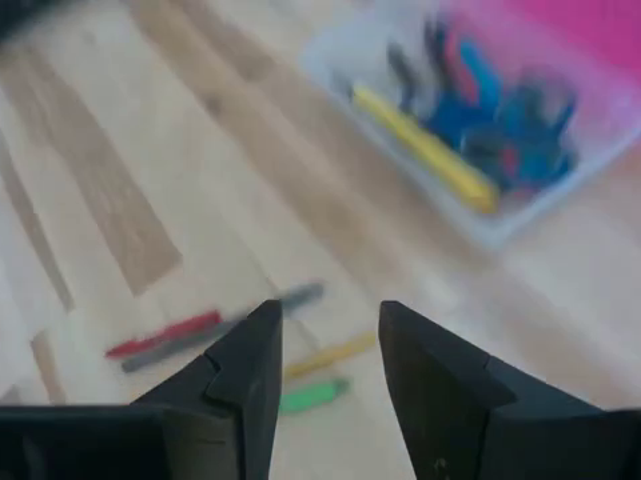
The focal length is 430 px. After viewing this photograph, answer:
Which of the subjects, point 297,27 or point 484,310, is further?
point 297,27

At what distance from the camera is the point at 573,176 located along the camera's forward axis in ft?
0.926

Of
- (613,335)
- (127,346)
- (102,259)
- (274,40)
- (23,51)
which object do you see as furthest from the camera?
(23,51)

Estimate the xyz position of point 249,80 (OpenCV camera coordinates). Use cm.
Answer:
(-6.5, -14.5, 39.3)

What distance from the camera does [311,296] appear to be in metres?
0.299

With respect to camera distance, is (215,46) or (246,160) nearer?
(246,160)

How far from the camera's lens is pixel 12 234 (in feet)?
1.201

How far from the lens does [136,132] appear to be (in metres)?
0.391

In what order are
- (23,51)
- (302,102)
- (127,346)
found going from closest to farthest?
(127,346)
(302,102)
(23,51)

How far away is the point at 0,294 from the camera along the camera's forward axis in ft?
1.120

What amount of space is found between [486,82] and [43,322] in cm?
38.0

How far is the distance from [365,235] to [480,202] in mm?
78

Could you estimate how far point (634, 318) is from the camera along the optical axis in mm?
264

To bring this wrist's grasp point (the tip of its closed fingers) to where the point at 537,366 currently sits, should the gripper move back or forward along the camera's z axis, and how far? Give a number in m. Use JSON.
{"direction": "forward", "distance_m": 0.151}

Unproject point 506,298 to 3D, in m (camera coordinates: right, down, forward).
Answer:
(0.115, 0.036, 0.279)

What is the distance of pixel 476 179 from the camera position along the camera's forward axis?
29.5 cm

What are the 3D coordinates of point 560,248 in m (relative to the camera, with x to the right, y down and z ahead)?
(0.152, 0.006, 0.287)

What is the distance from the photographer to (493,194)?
0.969 ft

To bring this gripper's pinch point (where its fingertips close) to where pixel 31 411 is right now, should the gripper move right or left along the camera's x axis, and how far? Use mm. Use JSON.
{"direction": "left", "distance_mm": 27}

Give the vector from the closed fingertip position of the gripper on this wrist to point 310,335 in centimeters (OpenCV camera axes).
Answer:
(-1.0, 4.4, 17.9)

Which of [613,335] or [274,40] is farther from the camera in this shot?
[274,40]

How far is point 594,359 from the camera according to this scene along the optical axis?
10.14 inches

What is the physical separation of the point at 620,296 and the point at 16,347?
0.419 metres

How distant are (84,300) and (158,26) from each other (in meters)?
0.303

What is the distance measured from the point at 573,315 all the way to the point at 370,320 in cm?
12.0

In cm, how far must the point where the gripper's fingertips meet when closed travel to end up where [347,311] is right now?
18.4
